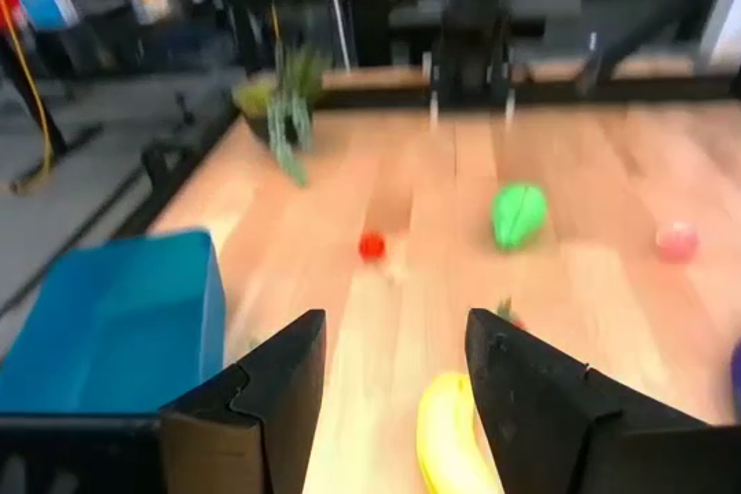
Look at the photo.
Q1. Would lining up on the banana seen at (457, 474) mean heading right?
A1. Yes.

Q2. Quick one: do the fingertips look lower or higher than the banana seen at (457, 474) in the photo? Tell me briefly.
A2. The fingertips are higher in the photo.

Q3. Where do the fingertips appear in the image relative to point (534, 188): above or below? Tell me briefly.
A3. The fingertips appear below point (534, 188) in the image.

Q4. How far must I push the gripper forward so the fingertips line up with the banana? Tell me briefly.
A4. The banana: 0.087 meters.

